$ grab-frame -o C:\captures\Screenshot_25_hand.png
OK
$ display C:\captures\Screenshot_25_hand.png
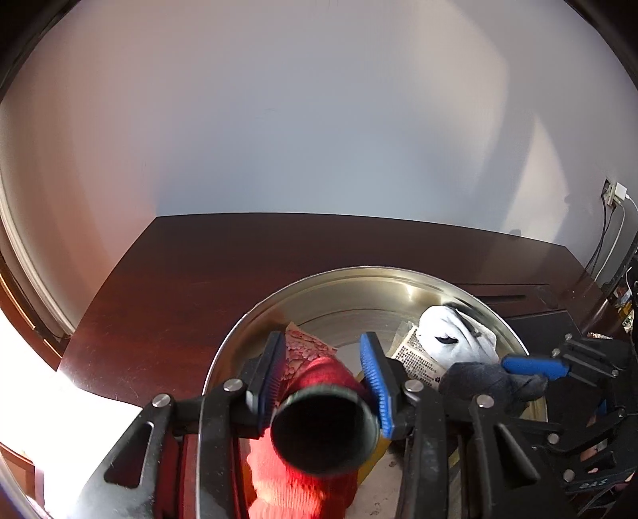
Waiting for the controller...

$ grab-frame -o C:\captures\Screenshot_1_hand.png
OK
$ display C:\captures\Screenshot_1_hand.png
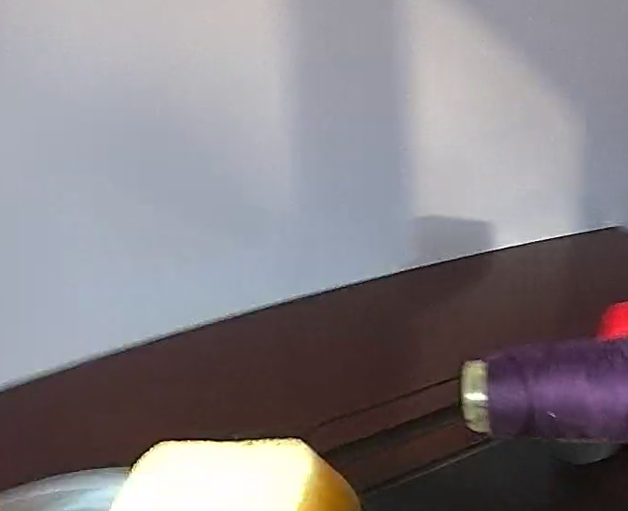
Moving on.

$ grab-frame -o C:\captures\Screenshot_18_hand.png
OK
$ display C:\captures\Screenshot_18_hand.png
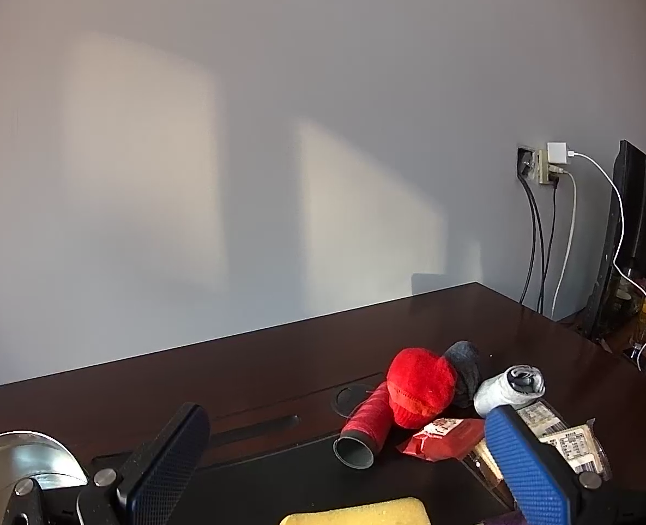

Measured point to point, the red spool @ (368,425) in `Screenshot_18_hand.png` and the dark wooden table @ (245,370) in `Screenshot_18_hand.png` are 21.0 cm apart.
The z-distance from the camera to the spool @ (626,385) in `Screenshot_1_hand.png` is 16.5 cm.
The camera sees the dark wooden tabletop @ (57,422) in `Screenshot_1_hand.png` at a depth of 39.8 cm.
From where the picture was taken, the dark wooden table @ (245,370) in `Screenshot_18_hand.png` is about 41.5 cm away.
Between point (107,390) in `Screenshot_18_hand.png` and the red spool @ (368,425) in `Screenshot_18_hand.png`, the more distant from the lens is point (107,390) in `Screenshot_18_hand.png`.
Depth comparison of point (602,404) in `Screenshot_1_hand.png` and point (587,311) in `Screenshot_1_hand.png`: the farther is point (587,311) in `Screenshot_1_hand.png`.
